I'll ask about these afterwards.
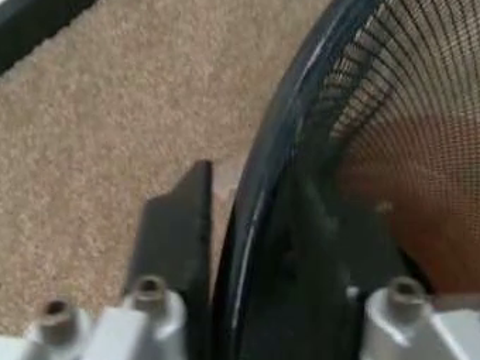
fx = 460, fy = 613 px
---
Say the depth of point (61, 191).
349 millimeters
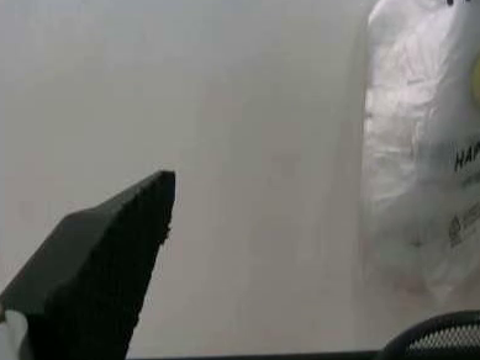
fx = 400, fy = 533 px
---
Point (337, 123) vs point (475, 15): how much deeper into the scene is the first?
95 millimeters
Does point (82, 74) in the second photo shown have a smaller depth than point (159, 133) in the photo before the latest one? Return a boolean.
False
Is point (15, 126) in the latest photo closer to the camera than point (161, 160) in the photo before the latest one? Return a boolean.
False
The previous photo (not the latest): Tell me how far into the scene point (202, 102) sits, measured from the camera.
384 millimeters
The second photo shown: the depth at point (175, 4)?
435 millimeters
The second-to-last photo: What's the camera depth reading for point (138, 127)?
371 millimeters
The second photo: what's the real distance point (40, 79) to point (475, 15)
462 millimeters
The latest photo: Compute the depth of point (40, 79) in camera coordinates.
475 millimeters
